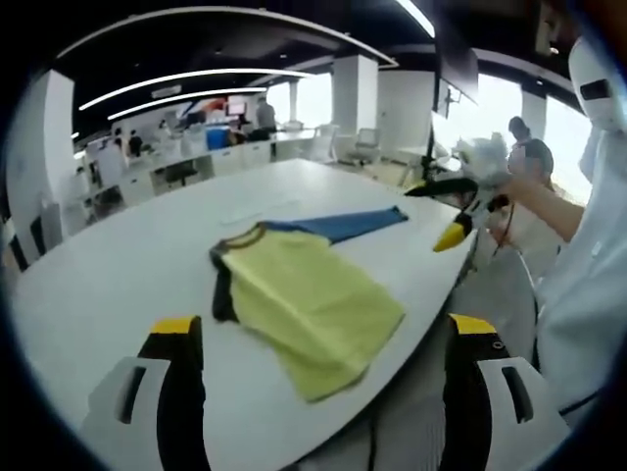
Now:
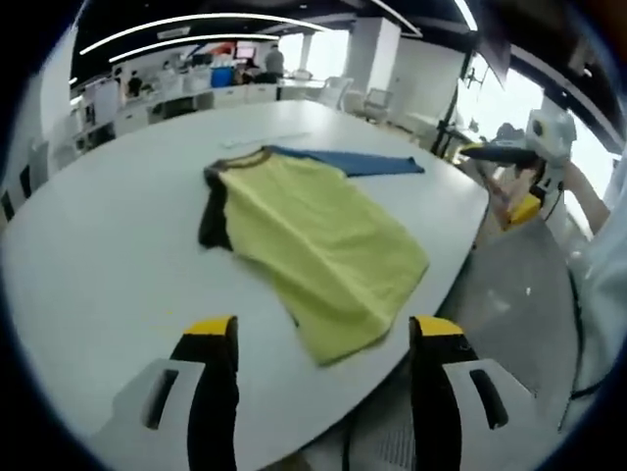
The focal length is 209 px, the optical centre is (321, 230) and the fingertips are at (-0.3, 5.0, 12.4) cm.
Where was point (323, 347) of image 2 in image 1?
[309, 390]
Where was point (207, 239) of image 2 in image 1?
[219, 314]
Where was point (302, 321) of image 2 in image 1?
[293, 372]
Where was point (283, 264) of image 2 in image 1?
[277, 331]
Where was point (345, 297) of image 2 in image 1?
[324, 354]
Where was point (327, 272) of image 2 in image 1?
[310, 336]
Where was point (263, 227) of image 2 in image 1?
[260, 302]
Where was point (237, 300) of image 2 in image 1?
[244, 360]
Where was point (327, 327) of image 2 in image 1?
[312, 375]
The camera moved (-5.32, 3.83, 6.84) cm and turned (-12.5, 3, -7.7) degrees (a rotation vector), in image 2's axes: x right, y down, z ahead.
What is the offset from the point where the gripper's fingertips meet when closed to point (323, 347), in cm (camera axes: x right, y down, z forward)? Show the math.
In image 1: (309, 390)
Lens distortion: too large to triangulate
Estimated depth ≈ 17.9 cm
Right of the camera ≈ 0.1 cm
Down from the camera ≈ 11.3 cm
Offset = (right, down, depth) - fingertips = (0.1, 11.3, 17.9) - (-0.3, 5.0, 12.4) = (0.4, 6.3, 5.5) cm
Would the fingertips close on that exact spot? no
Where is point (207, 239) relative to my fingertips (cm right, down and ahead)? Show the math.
In image 1: (219, 314)
Lens distortion: too large to triangulate
Estimated depth ≈ 24.5 cm
Right of the camera ≈ -15.1 cm
Down from the camera ≈ 1.2 cm
Offset = (right, down, depth) - fingertips = (-15.1, 1.2, 24.5) - (-0.3, 5.0, 12.4) = (-14.8, -3.8, 12.1) cm
Would the fingertips close on that exact spot? no
